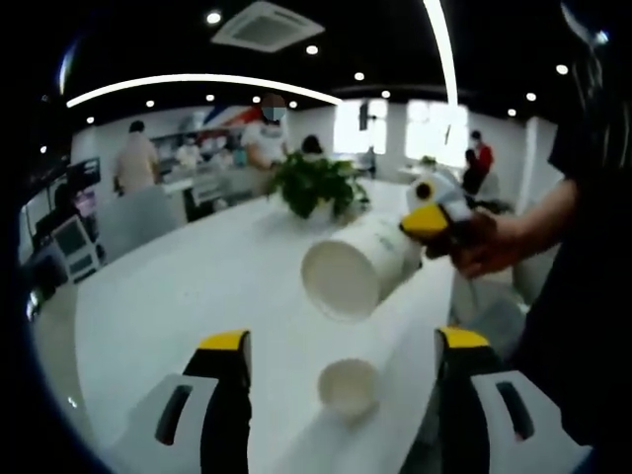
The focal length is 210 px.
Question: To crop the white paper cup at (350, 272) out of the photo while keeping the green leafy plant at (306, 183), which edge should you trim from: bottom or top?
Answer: Bottom.

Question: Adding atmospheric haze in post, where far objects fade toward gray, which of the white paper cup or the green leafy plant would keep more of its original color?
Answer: The white paper cup.

